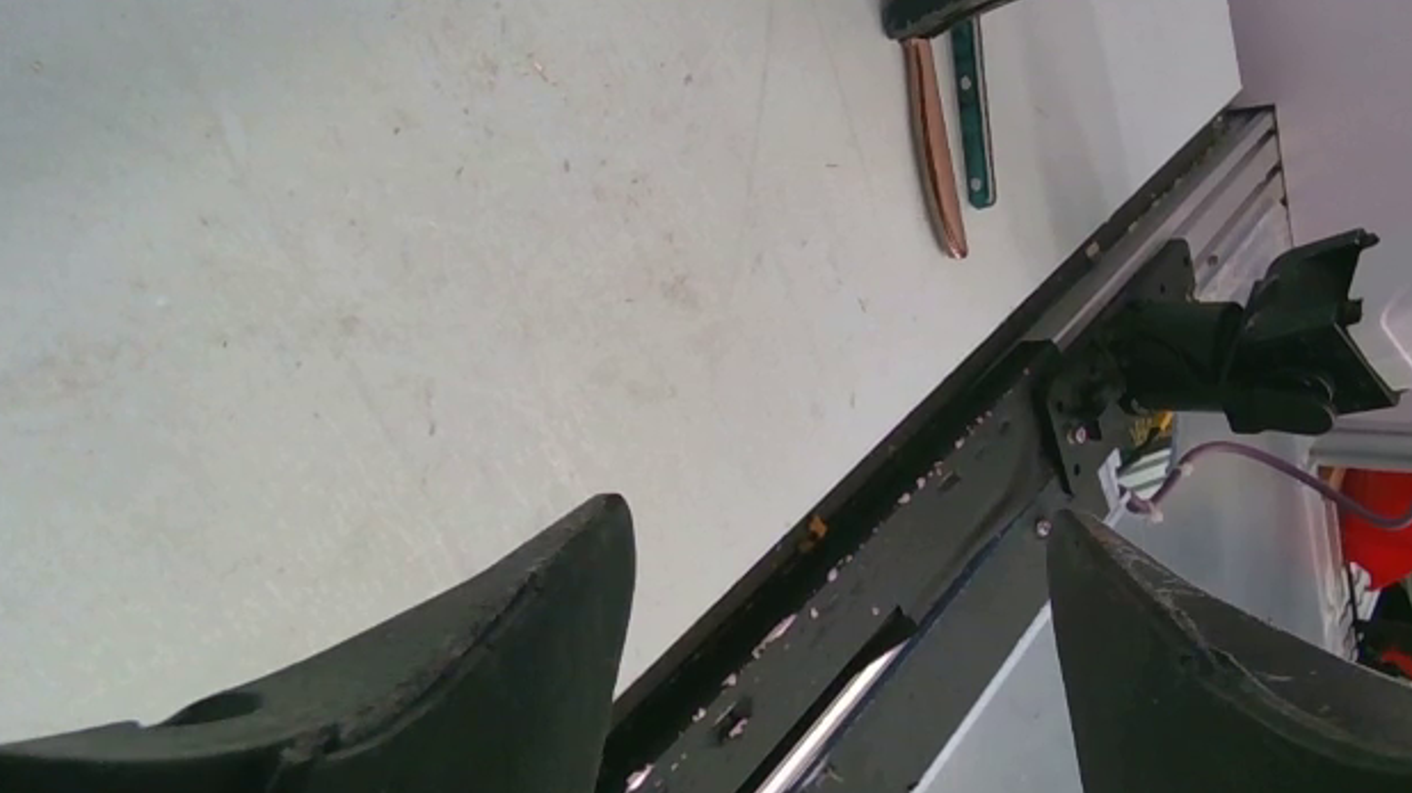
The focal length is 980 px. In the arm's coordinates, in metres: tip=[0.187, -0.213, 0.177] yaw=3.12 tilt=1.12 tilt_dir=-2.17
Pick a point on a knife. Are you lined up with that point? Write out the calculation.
Knife: pixel (960, 245)
Spot straight below the gripper: (368, 464)
Offset right in the image ~ 0.268 m
Offset up in the image ~ 0.084 m
Image right, in the arm's axes = (cos(yaw), sin(yaw)) = (cos(3.12), sin(3.12)) = (-1.000, 0.022)
Image up, in the arm's axes = (-sin(yaw), cos(yaw)) = (-0.022, -1.000)
Move = offset right * image right + offset up * image up = 0.268 * (-1.000, 0.022) + 0.084 * (-0.022, -1.000) = (-0.270, -0.078) m
New position = tip + move = (0.187, -0.213) + (-0.270, -0.078) = (-0.083, -0.291) m
Distance to move = sqrt((-0.270)**2 + (-0.078)**2) = 0.281 m
Lined up (within 0.02 m)? 0.281 >= 0.02, so no
